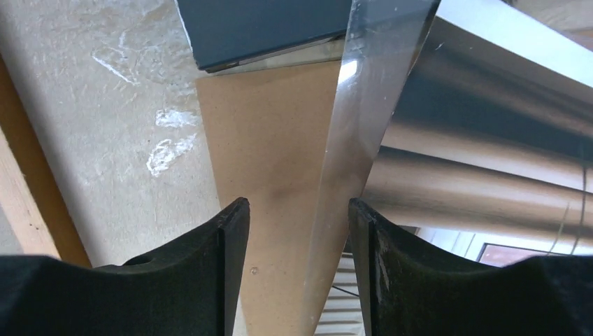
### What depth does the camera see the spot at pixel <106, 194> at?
16.9 cm

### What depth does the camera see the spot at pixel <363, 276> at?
11.5 cm

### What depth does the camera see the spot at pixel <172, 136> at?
16.9 cm

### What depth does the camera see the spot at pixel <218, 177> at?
17.6 cm

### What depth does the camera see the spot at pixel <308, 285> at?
20.1 cm

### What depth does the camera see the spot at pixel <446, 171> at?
18.3 cm

